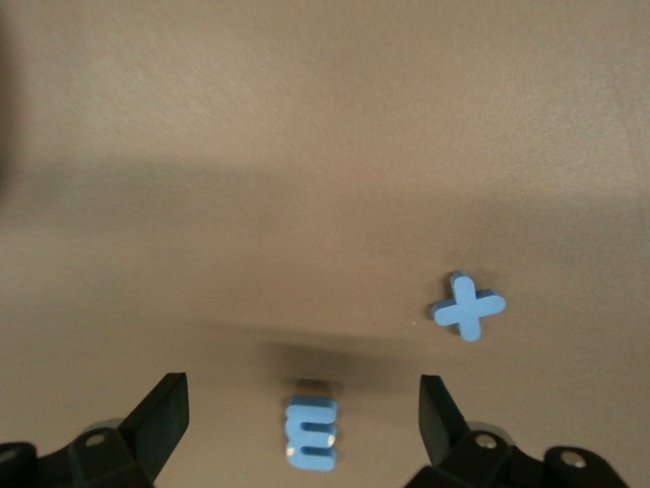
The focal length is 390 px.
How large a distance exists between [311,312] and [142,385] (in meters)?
0.10

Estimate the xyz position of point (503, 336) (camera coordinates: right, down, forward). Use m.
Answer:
(0.079, 0.040, 0.178)

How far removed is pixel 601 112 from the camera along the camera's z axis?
0.502 ft

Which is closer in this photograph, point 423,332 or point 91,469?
point 91,469

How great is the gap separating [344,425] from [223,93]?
166 mm

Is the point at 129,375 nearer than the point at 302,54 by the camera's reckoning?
No

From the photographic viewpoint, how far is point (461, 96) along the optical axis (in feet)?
0.52

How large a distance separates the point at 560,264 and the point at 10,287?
263 mm

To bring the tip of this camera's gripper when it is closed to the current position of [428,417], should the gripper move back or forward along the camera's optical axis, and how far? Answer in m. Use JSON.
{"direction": "back", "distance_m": 0.027}

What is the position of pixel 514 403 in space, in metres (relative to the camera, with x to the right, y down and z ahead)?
(0.088, 0.073, 0.184)

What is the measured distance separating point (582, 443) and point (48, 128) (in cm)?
28.8

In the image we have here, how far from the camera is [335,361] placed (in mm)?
189

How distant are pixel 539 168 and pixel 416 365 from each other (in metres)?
0.10

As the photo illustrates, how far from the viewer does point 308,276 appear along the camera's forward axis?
0.18m

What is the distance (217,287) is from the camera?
7.36 inches

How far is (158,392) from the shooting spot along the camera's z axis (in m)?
0.13

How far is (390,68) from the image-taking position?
0.518ft

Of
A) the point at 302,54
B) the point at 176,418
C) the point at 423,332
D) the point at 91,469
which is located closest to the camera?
the point at 91,469

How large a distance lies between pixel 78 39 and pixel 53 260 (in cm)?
10.3

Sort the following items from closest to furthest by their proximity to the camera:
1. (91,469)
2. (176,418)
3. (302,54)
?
(91,469) → (176,418) → (302,54)

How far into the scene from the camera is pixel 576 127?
0.509 feet

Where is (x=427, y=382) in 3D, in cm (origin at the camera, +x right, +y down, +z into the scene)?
(3.6, 4.8, 14.1)

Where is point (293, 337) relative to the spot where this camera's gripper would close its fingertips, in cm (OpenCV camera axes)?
(-0.7, -2.0, 2.4)

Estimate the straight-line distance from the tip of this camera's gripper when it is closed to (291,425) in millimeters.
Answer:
36

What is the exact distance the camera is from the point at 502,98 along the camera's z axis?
6.13 inches

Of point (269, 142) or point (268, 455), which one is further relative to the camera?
point (268, 455)

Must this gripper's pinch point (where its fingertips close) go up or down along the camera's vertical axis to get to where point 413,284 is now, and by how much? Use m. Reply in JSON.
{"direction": "up", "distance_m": 0.046}
